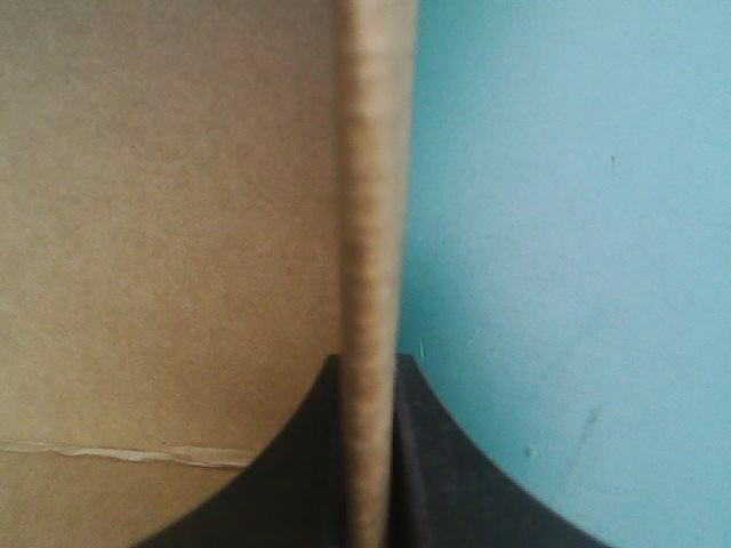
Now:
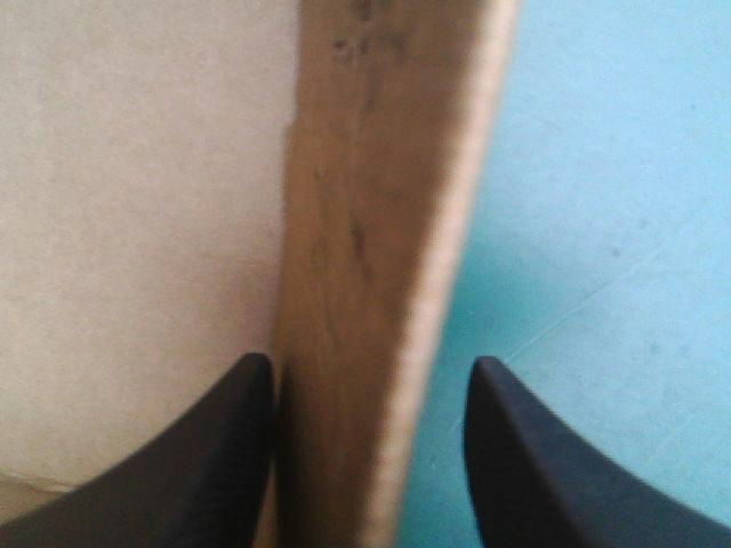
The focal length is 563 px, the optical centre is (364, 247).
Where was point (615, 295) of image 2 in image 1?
[436, 270]
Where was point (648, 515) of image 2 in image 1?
on the gripper
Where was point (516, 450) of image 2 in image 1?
on the gripper
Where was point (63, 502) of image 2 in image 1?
on the gripper
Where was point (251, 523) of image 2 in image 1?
on the gripper
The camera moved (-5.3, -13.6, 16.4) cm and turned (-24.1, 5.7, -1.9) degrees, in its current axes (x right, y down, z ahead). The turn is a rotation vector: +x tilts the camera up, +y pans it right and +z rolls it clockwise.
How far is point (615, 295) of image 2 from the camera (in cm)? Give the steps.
Same point in image 1: (436, 270)
Lens distortion: small
Without the rotation = (436, 270) rotated by (24.1, -5.7, 1.9) degrees = (385, 25)
Shift in y = 25 - 295 = -270 px
Pixels from centre = 25 - 247 = -222 px
Depth = (focal length × move down - pixels from centre × move ahead) / shift = (563 × (-13.6) - (-222) × 16.4) / (-270) = (-7656.8 - (-3640.8)) / (-270) = -4016 / (-270) = 14.9 cm
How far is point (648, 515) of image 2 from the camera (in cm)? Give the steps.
Same point in image 1: it moves with the camera, so can't triangulate
Depth ≈ 6.7 cm
